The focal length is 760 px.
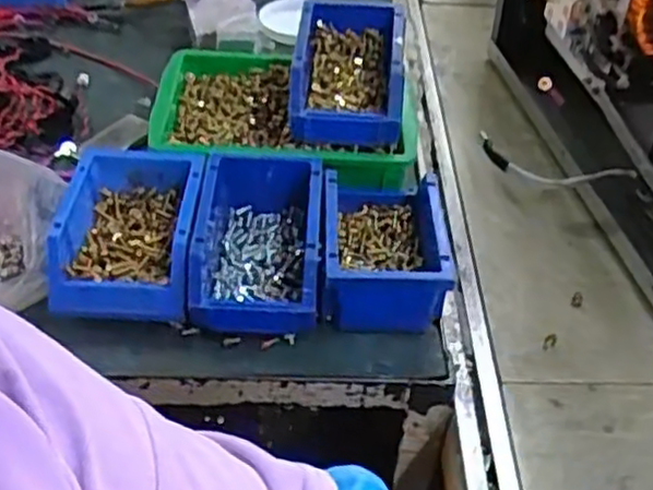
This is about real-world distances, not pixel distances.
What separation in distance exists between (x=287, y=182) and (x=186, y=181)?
0.096 meters

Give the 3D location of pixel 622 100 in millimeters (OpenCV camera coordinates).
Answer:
(342, -165, 874)

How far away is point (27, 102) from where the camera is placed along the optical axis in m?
0.782

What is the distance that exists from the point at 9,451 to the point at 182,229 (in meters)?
0.420

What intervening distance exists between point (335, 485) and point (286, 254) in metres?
0.379

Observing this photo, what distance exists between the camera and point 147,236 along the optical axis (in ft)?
2.189

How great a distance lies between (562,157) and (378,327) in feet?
1.165

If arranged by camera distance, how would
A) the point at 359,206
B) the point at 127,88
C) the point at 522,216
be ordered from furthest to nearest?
the point at 127,88, the point at 522,216, the point at 359,206

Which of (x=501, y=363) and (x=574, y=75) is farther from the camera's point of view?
(x=574, y=75)

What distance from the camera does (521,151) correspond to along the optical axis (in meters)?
0.893

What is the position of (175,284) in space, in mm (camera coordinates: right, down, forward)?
(-119, 32, 610)

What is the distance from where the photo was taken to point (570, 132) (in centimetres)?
94.7

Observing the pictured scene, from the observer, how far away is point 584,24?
841 mm

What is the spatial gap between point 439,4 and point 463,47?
0.551ft

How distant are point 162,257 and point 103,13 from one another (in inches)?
19.01

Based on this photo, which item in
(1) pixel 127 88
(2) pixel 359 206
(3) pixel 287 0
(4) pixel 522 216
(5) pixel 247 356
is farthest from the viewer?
(3) pixel 287 0

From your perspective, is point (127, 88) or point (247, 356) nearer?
point (247, 356)

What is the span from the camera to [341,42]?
797mm

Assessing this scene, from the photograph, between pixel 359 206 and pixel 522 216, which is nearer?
pixel 359 206

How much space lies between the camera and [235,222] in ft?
2.345

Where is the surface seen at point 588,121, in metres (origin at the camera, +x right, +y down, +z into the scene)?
(0.317, -0.148, 0.918)

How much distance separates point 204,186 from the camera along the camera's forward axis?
69.4 cm

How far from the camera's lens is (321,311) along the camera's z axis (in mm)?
624
